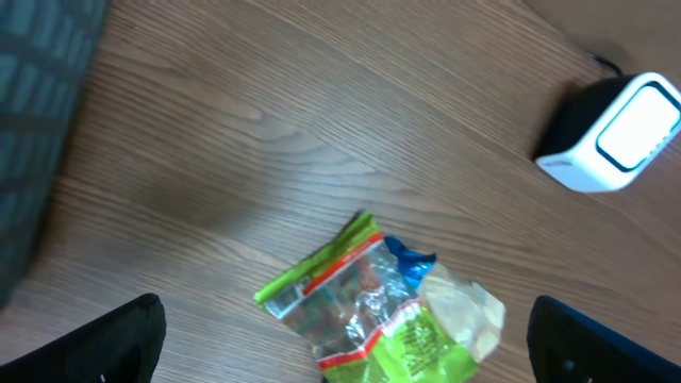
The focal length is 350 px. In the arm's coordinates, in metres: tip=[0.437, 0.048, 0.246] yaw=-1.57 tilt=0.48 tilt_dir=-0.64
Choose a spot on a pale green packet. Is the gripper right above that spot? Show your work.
Pale green packet: pixel (344, 299)
Spot straight below the gripper: (262, 207)
Error right in the picture ≈ 0.070 m
Error up in the picture ≈ -0.081 m
Picture right, in the arm's axes = (cos(yaw), sin(yaw)) = (cos(-1.57), sin(-1.57)) = (0.001, -1.000)
Picture up, in the arm's axes = (-sin(yaw), cos(yaw)) = (1.000, 0.001)
Move = error right × picture right + error up × picture up = 0.070 × (0.001, -1.000) + (-0.081) × (1.000, 0.001) = (-0.081, -0.070) m
Target = tip + move = (0.437, 0.048) + (-0.081, -0.070) = (0.356, -0.022) m
Distance to move = √((-0.081)² + (-0.070)²) = 0.107 m
Lined up (within 0.02 m)? 0.107 ≥ 0.02, so no
